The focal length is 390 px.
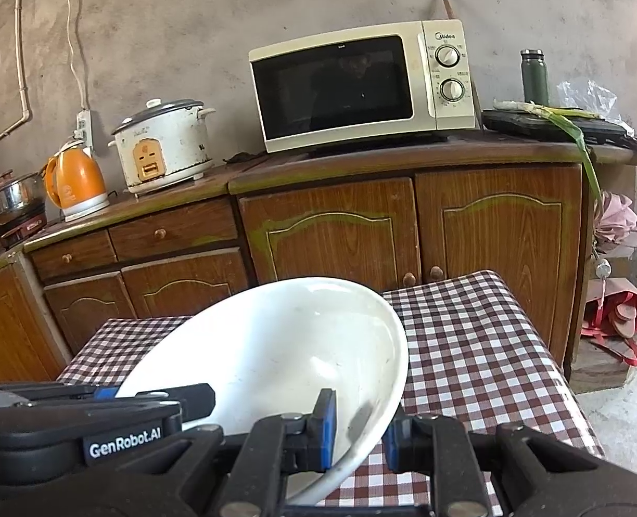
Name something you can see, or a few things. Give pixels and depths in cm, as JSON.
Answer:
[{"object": "bowl", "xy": [277, 352], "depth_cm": 19.7}]

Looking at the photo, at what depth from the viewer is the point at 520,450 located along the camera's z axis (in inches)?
2.67

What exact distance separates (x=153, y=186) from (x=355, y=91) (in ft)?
1.903

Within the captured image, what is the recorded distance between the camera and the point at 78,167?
103.2 cm

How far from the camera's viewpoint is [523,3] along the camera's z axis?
36.82 inches

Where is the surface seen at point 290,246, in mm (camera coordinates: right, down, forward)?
(-61, -27, 855)

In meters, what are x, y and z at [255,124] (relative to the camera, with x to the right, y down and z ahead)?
(-0.217, -0.457, 1.248)

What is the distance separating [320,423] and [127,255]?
0.989 metres

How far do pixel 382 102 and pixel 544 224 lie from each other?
433 mm

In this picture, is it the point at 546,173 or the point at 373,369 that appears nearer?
the point at 373,369

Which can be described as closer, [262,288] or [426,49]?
[262,288]

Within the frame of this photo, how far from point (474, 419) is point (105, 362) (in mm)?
690

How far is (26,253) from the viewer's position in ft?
3.283

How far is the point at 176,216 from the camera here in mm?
884

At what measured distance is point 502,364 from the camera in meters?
0.480

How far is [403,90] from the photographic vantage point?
756mm

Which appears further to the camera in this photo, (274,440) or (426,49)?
(426,49)

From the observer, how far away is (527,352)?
485 millimetres
